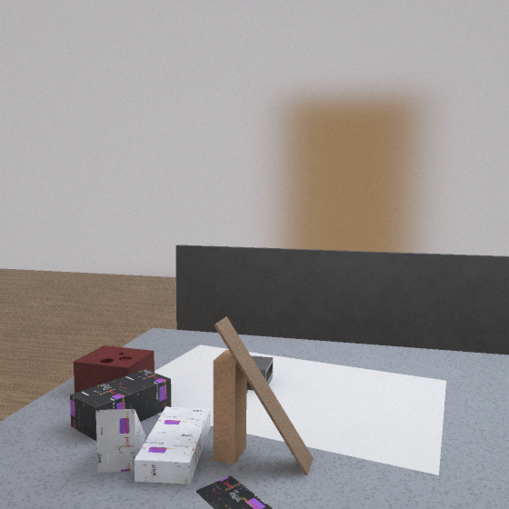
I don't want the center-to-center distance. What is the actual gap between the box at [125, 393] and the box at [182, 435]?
Roughly 3.8 cm

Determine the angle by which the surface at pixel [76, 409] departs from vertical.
Roughly 0°

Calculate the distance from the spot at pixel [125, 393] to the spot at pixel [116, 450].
Roughly 13.2 cm

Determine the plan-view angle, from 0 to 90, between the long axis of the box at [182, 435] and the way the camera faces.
Roughly 4°

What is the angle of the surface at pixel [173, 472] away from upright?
Roughly 0°

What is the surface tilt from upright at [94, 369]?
Roughly 0°

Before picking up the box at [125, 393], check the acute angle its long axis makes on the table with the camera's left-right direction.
Roughly 51°

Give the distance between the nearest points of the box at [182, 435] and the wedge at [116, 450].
Roughly 0.6 cm

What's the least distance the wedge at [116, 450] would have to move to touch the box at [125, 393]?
Roughly 0.6 cm

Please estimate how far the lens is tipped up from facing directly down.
Roughly 83°

